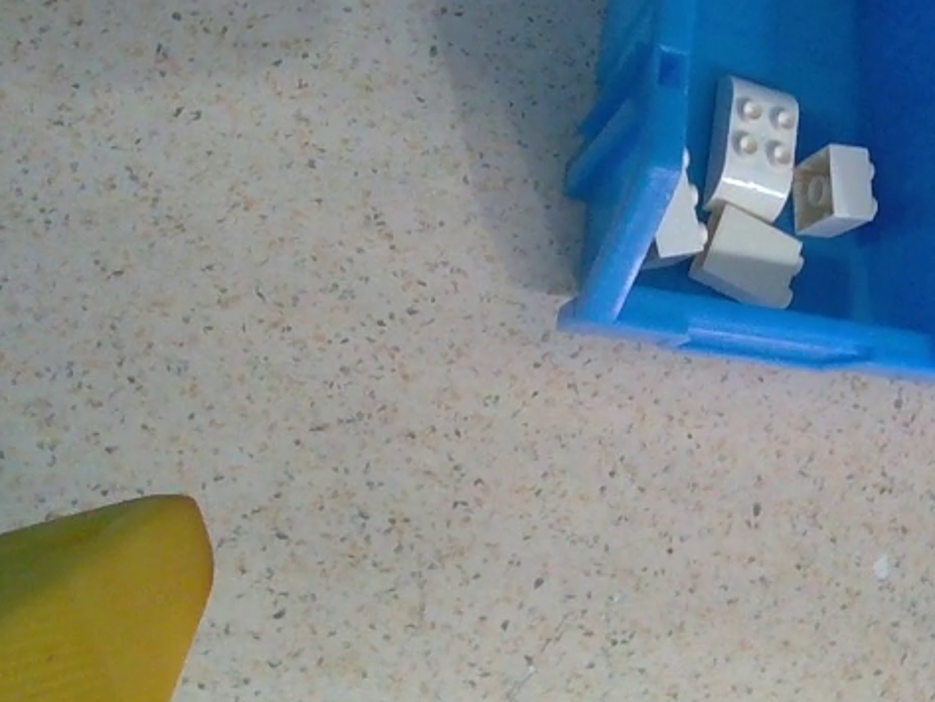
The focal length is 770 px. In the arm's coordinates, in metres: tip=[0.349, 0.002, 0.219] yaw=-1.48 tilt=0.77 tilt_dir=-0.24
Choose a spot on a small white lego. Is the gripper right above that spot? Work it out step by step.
Small white lego: at (756, 117)
Going straight down, the gripper lands at: (424, 483)
Offset right in the picture ≈ 0.129 m
Offset up in the picture ≈ 0.150 m
Picture right, in the arm's axes = (cos(yaw), sin(yaw)) = (cos(-1.48), sin(-1.48)) = (0.091, -0.996)
Picture up, in the arm's axes = (-sin(yaw), cos(yaw)) = (0.996, 0.091)
Move = offset right × picture right + offset up × picture up = 0.129 × (0.091, -0.996) + 0.150 × (0.996, 0.091) = (0.161, -0.115) m
New position = tip + move = (0.349, 0.002) + (0.161, -0.115) = (0.510, -0.113) m
Length of the move = √(0.161² + (-0.115)²) = 0.198 m
Lined up (within 0.02 m)? 0.198 ≥ 0.02, so no
